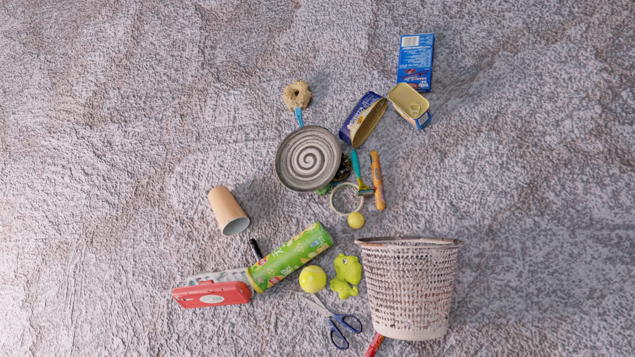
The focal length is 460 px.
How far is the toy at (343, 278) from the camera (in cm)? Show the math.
Opposite edges: (350, 255), (342, 299)
Real size across the line of sight ≈ 10.6 cm
Size in pixels = √((350 − 342)² + (299 − 255)²) = 45 px
Depth = focal length × real size ÷ size in pixels = 460 × 10.6 ÷ 45 = 108.4 cm
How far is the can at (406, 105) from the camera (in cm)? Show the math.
Opposite edges: (392, 89), (430, 121)
Real size across the line of sight ≈ 12.3 cm
Size in pixels = √((430 − 392)² + (121 − 89)²) = 50 px
Depth = focal length × real size ÷ size in pixels = 460 × 12.3 ÷ 50 = 113.2 cm
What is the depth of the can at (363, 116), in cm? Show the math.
Opposite edges: (380, 95), (347, 142)
Real size across the line of sight ≈ 14.6 cm
Size in pixels = √((380 − 347)² + (142 − 95)²) = 57 px
Depth = focal length × real size ÷ size in pixels = 460 × 14.6 ÷ 57 = 117.8 cm
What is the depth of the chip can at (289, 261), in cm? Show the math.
Opposite edges: (250, 283), (328, 230)
Real size across the line of sight ≈ 22.9 cm
Size in pixels = √((328 − 250)² + (283 − 230)²) = 94 px
Depth = focal length × real size ÷ size in pixels = 460 × 22.9 ÷ 94 = 112.1 cm
